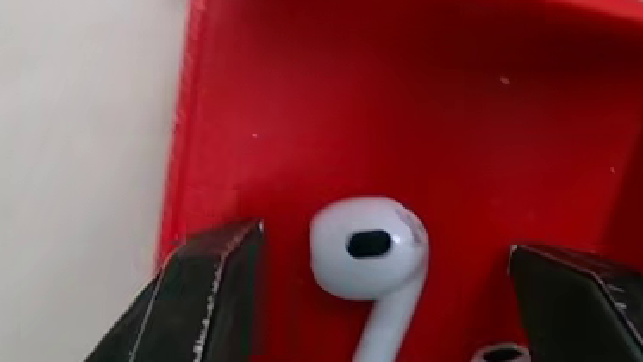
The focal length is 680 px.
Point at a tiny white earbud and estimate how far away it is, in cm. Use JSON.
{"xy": [369, 243], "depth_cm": 9.5}
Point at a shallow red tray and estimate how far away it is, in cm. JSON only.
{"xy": [521, 106], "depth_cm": 10.3}
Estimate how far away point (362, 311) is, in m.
0.11
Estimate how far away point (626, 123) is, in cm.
10.5
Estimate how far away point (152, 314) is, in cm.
7.4
